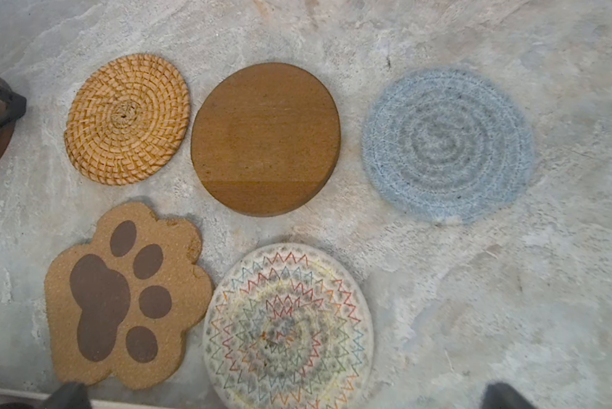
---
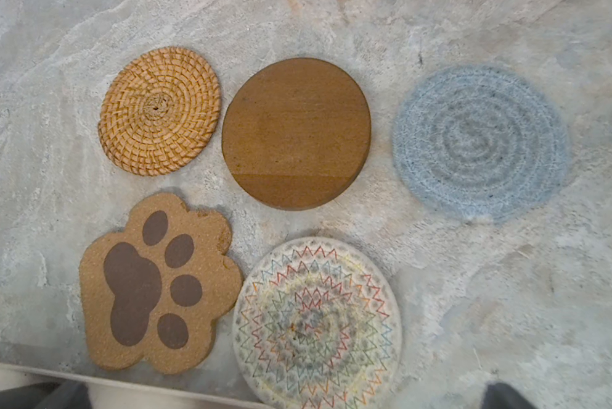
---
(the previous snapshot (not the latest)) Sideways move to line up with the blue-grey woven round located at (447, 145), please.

Right: 11.0 cm

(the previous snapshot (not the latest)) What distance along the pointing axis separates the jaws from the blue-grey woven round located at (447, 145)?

18.8 cm

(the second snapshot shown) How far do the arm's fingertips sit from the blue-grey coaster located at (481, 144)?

22.9 cm

